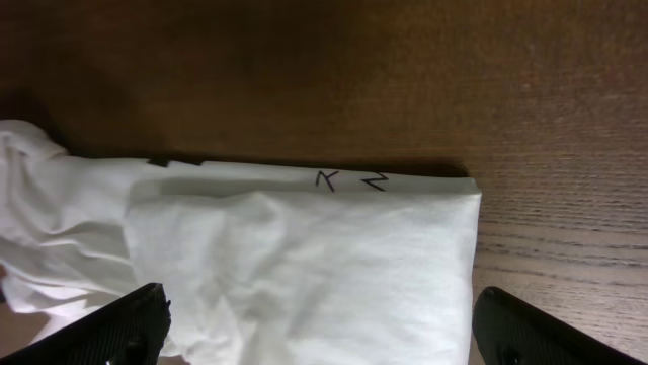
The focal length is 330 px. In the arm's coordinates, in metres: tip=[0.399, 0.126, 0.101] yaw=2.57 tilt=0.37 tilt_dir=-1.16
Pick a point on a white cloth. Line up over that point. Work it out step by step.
White cloth: at (311, 265)
Going straight down, the gripper lands at: (371, 214)
Gap right in the picture ~ -0.032 m
Gap up in the picture ~ -0.033 m
Picture right, in the arm's axes = (cos(yaw), sin(yaw)) = (cos(2.57), sin(2.57)) = (-0.841, 0.541)
Picture up, in the arm's axes = (-sin(yaw), cos(yaw)) = (-0.541, -0.841)
Move = gap right * picture right + gap up * picture up = -0.032 * (-0.841, 0.541) + (-0.033) * (-0.541, -0.841) = (0.045, 0.010) m
Target = tip + move = (0.399, 0.126) + (0.045, 0.010) = (0.444, 0.136) m
Length of the move = sqrt(0.045**2 + 0.010**2) = 0.046 m
Lined up to begin with (within 0.02 m)? 0.046 >= 0.02, so no
